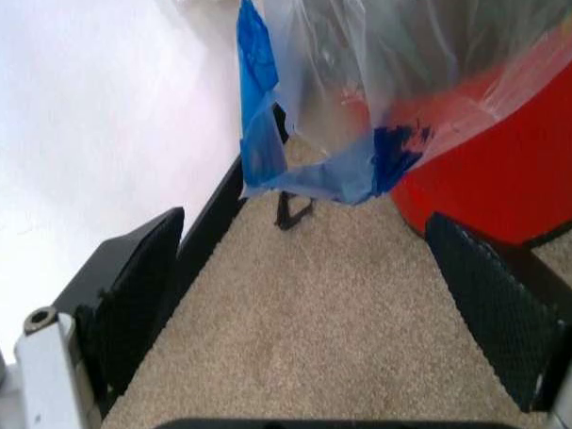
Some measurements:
(1) Estimate how far from the lens the spot at (217,390) is.
(1) 36 cm (2) 73 cm
Solution: (1) 36 cm
(2) depth from camera for the spot at (57,321)
(1) 7 cm (2) 13 cm (3) 4 cm
Solution: (1) 7 cm
(3) Verify: the spot at (251,325) has smaller depth from the camera than the spot at (430,333).
(1) Yes (2) No
Solution: (2) No
(4) What depth does the camera see the spot at (53,57) at?
(1) 11 cm (2) 19 cm (3) 7 cm (4) 32 cm
Solution: (4) 32 cm
(5) Is the separation between the spot at (484,399) and the camera under 38 cm?
(1) No (2) Yes
Solution: (2) Yes
(6) Report the point-to-point distance between the spot at (57,321) and the spot at (251,325).
(1) 32 cm (2) 14 cm (3) 21 cm (4) 48 cm
Solution: (1) 32 cm
(7) how far away is the spot at (207,335) from the camera in this shot
(1) 79 cm (2) 41 cm (3) 21 cm (4) 11 cm
Solution: (2) 41 cm
